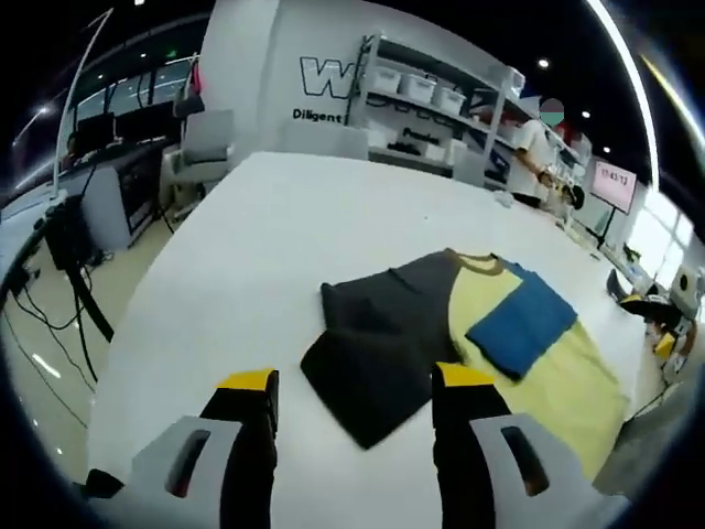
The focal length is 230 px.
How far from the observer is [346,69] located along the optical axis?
189.0 centimetres

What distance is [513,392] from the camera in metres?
0.17

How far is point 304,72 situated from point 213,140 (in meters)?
1.21

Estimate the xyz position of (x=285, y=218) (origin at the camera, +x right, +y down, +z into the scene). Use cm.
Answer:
(-12.1, -7.7, 37.8)

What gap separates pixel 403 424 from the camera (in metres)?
0.15

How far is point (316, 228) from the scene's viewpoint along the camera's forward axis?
36.9 cm

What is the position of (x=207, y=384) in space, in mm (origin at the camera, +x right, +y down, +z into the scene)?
(-118, 94, 138)

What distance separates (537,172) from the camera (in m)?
1.13

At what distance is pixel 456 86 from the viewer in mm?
2143

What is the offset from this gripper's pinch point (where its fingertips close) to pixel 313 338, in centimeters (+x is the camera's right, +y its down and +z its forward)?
(-3.7, 1.7, 7.7)

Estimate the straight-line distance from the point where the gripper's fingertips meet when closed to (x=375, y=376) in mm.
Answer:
46

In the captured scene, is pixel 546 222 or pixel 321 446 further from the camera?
pixel 546 222

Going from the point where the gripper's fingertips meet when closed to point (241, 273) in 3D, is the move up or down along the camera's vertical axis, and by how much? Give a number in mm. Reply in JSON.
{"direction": "up", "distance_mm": 39}

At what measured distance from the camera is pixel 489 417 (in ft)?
0.18

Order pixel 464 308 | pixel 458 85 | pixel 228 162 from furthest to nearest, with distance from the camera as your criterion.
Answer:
pixel 458 85
pixel 228 162
pixel 464 308

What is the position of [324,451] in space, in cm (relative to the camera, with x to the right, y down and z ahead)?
(-2.3, 12.8, 12.1)

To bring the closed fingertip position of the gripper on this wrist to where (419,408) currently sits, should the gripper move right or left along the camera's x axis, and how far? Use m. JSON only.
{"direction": "right", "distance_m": 0.050}

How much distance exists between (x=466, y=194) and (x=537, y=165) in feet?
2.88

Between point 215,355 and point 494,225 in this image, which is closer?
point 215,355

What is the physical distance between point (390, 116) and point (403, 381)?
2.84 metres

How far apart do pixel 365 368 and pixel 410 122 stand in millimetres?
2940

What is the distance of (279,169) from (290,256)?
46.5 cm

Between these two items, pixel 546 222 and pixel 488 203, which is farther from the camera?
pixel 546 222

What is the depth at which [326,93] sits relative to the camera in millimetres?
2017

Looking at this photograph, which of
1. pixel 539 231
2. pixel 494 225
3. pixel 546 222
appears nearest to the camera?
pixel 494 225

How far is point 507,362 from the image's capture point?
199 mm

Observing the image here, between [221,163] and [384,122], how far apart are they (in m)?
1.83
